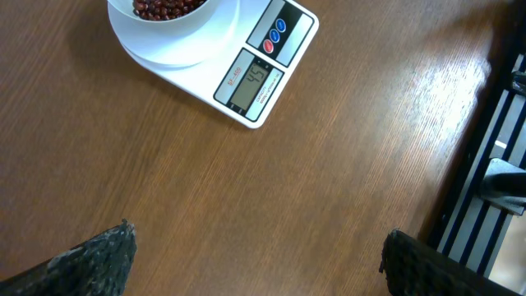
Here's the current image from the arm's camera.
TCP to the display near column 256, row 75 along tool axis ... 23.5cm
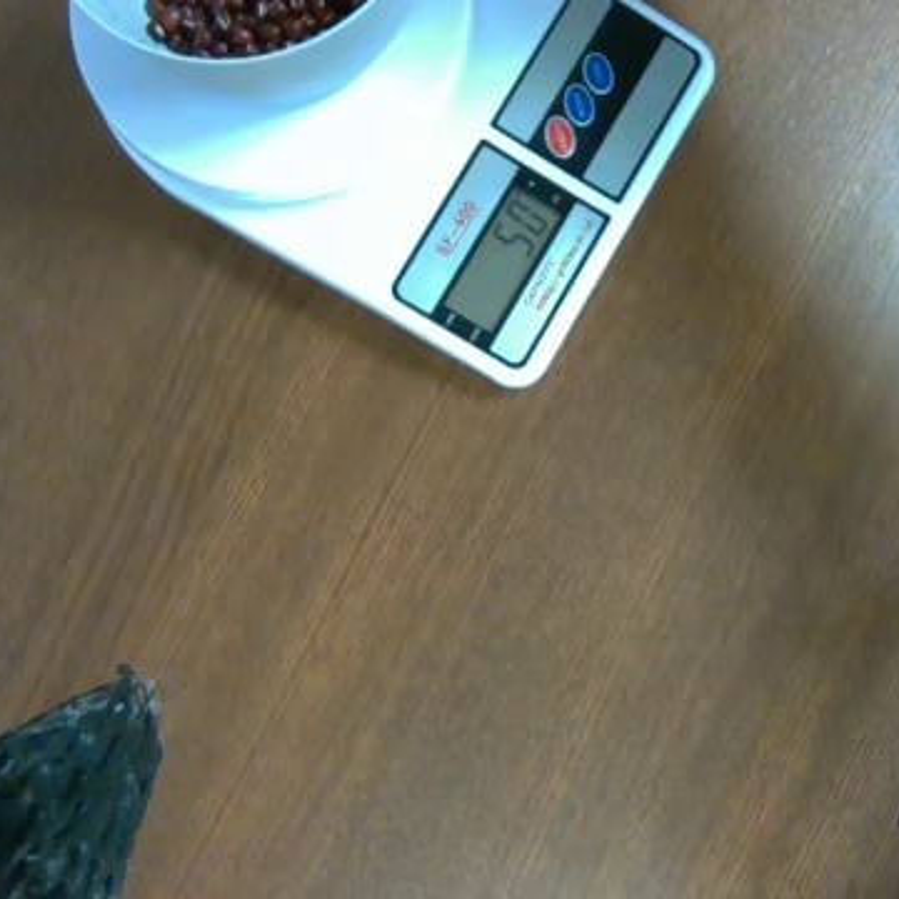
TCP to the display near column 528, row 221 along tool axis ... 23.5cm
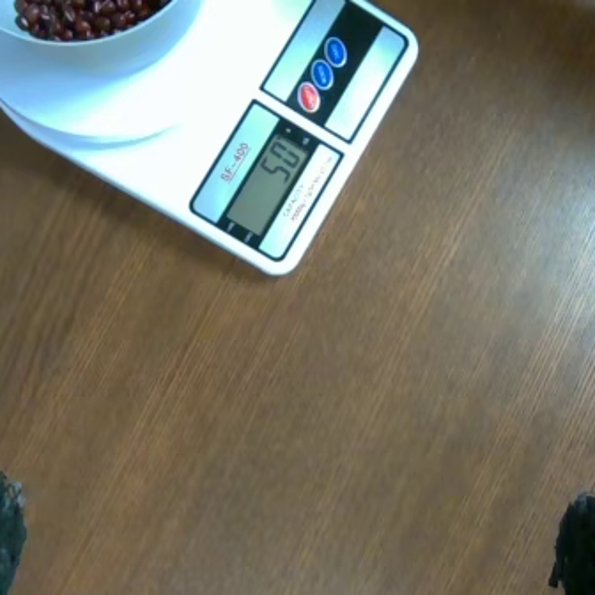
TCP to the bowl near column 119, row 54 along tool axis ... 20.5cm
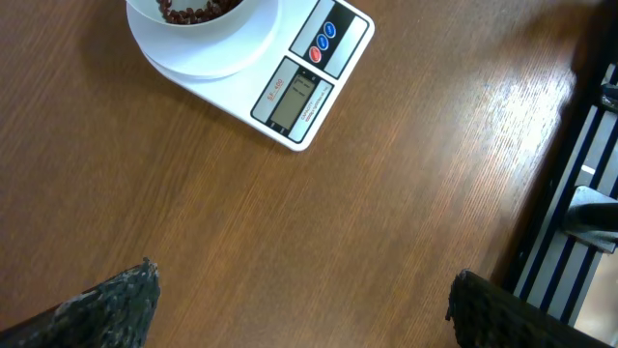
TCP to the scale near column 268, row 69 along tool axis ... 24.0cm
